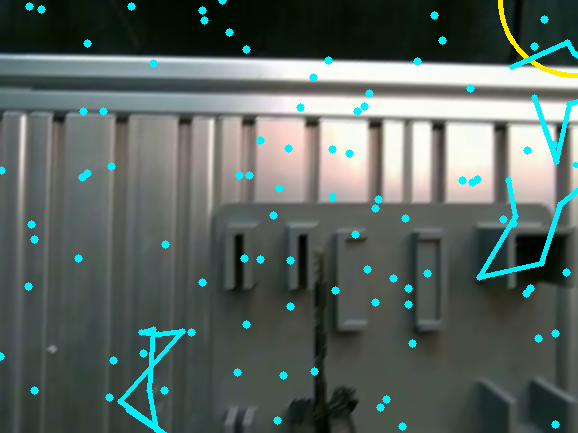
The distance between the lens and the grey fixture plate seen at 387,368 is 0.301 metres.
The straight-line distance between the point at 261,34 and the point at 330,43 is 0.162 metres.
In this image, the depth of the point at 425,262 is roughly 0.294 metres.
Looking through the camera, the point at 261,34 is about 1.153 metres away.
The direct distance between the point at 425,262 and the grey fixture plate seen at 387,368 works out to 0.069 metres.
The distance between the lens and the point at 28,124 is 0.305 metres.
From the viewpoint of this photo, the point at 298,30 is 1.154 metres away.
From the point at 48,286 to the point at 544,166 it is 0.319 metres.
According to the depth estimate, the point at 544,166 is 0.311 metres from the camera.
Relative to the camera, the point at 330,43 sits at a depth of 1.154 metres.
